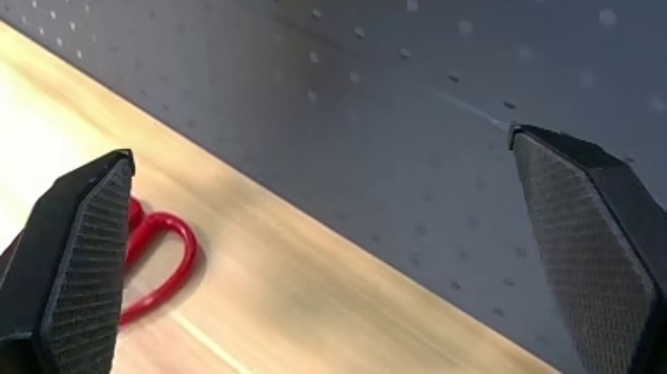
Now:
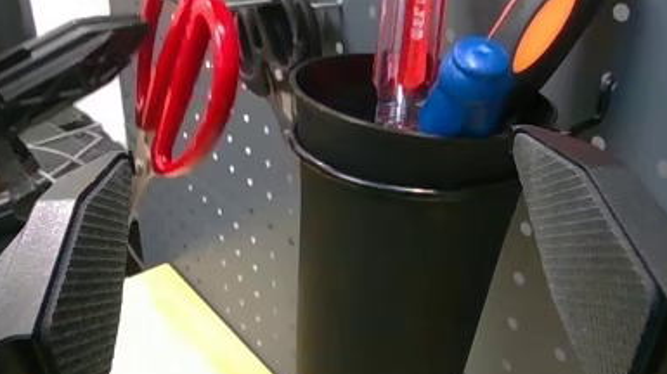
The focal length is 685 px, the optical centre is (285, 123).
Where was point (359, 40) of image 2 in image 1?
out of view
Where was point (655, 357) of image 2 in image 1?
on the gripper
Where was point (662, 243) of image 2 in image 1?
on the gripper
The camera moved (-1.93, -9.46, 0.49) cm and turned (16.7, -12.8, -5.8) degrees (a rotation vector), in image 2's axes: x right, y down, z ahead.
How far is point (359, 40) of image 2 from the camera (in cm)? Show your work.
Same point in image 1: out of view, so can't triangulate
Depth ≈ 32.1 cm
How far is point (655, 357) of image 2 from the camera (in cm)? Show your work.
Same point in image 1: it moves with the camera, so can't triangulate
Depth ≈ 8.3 cm
